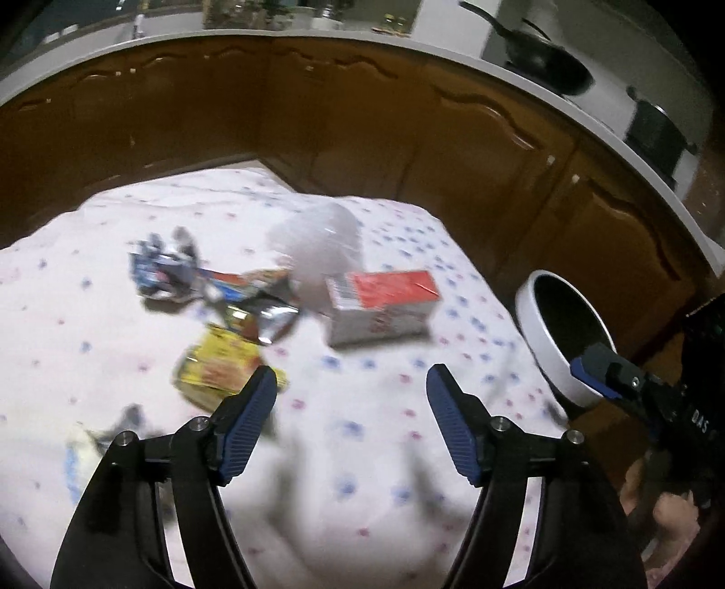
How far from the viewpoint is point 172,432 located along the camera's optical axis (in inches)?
5.41

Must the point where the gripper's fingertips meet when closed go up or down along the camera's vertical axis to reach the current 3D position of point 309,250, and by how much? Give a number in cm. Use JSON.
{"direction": "up", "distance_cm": 6.7}

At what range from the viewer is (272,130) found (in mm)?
1193

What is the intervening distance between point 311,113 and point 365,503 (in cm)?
119.8

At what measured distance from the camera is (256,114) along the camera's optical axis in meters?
1.196

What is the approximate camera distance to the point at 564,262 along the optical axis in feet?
1.703

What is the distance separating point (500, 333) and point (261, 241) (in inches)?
10.15

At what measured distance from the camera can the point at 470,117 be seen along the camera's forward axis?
21.35 inches

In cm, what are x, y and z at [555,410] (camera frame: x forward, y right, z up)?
(20.6, 20.9, -11.3)

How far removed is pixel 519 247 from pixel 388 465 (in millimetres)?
645

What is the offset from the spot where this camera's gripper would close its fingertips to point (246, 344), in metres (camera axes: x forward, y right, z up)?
(0.024, -0.059, 0.008)

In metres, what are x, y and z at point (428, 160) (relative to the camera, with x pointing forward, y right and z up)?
(0.696, 0.226, 0.385)

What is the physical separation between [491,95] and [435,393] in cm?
70.6

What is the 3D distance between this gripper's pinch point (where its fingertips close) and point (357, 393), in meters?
0.068

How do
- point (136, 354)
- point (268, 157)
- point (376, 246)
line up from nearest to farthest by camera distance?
point (136, 354) → point (376, 246) → point (268, 157)

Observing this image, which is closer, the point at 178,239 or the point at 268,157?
the point at 178,239

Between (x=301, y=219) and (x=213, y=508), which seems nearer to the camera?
(x=213, y=508)

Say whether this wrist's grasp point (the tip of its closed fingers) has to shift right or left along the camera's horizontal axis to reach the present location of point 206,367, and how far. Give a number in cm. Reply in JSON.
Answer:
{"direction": "left", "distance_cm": 7.7}

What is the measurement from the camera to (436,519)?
13.4 cm

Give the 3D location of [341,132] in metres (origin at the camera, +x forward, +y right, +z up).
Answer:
(0.885, -0.022, 0.594)

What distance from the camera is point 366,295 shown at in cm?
19.4

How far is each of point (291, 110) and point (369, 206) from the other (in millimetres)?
1016

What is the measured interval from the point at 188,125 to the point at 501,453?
59.49 inches

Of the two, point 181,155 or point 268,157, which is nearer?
point 181,155

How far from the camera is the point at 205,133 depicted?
1.092 metres

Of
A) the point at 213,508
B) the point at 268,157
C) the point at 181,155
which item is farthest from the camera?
the point at 268,157

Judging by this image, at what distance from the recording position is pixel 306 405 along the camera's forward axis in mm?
176
